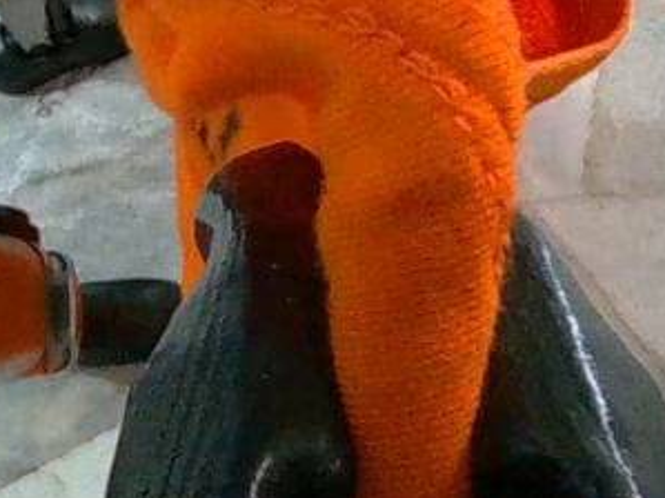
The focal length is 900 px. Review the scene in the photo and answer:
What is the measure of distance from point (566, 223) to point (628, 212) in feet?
0.178

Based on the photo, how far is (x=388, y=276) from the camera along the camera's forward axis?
6.1cm

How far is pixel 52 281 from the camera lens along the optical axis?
1.407 feet

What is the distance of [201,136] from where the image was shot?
101 mm

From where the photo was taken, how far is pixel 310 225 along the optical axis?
0.232 feet

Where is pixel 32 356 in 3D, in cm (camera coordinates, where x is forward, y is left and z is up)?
(41.2, 13.7, -4.9)

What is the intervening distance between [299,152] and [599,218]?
73.7 cm

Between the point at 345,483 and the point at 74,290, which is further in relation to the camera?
the point at 74,290

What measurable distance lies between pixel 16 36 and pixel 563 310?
696 mm

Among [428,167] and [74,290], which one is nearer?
[428,167]

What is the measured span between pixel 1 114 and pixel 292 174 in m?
0.758

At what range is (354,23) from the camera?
0.065 m

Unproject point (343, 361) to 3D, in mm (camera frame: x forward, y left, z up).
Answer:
(62, -1, -8)

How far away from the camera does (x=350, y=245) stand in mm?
64

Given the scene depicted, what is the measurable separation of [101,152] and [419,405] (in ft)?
2.433

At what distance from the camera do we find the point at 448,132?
0.202 feet

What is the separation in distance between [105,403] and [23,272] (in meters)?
0.373

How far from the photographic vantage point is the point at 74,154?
766 millimetres

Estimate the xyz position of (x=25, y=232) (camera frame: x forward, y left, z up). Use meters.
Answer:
(0.416, 0.143, 0.008)

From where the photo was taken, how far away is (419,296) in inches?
2.40

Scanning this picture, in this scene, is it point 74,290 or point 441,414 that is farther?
point 74,290
